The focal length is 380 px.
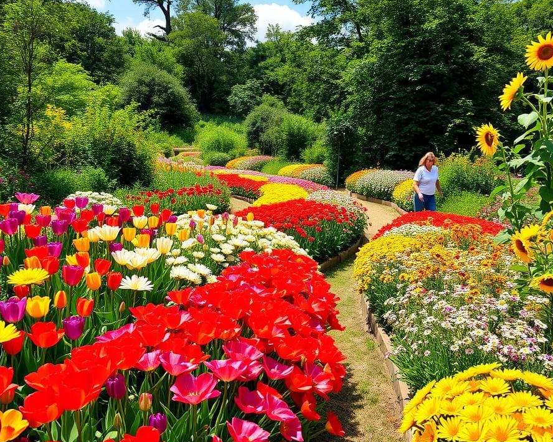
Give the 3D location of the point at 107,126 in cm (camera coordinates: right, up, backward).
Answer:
(-484, 270, -1093)

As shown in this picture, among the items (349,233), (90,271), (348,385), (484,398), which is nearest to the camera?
(484,398)

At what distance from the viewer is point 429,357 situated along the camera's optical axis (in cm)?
262

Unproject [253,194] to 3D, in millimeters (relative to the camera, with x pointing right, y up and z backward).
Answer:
(-821, 936, -13379)

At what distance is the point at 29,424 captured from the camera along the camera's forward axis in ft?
3.66

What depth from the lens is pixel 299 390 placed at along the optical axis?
168 cm

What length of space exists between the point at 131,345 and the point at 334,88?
28.0m

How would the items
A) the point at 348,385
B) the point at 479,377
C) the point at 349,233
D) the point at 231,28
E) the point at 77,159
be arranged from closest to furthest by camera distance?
the point at 479,377 < the point at 348,385 < the point at 349,233 < the point at 77,159 < the point at 231,28

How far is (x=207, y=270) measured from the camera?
279 centimetres

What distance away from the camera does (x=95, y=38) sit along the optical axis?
38.0 metres

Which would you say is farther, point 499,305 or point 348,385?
point 348,385

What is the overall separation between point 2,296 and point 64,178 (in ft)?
27.6

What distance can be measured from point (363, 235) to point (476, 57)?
13.5 metres

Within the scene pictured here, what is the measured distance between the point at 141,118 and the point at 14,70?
3.48m

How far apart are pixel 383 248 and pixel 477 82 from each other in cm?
1685

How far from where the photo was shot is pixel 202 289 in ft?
7.78

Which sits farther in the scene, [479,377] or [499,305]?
[499,305]

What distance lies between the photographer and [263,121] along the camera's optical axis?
26849 mm

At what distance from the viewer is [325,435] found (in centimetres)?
265

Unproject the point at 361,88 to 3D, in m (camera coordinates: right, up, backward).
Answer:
(4.39, 6.83, -19.46)

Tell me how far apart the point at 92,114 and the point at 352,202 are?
8336mm

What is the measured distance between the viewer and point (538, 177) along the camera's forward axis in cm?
251

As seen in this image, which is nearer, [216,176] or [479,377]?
[479,377]
